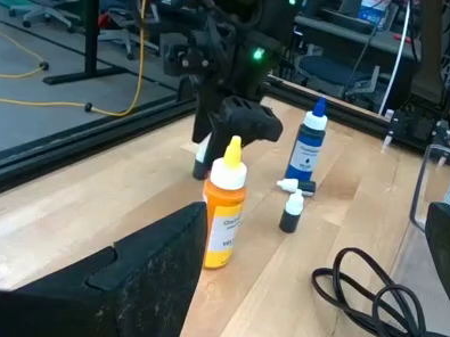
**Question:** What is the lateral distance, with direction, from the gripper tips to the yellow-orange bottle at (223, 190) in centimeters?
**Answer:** 5.1 centimetres to the left

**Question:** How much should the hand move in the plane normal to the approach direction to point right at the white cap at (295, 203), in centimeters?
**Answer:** 1.1 centimetres to the right, then 13.0 centimetres down

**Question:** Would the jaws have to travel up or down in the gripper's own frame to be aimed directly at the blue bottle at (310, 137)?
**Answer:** down

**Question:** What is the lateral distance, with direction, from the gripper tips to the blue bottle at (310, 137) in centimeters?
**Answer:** 3.2 centimetres to the right

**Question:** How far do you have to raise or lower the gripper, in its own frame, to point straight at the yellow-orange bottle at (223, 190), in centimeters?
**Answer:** 7.1 centimetres down

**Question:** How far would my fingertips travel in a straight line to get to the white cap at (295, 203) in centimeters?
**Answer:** roughly 29.1 centimetres

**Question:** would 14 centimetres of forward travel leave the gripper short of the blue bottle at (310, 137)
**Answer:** yes

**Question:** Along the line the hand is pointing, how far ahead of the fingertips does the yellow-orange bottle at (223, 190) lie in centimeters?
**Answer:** roughly 16.9 centimetres

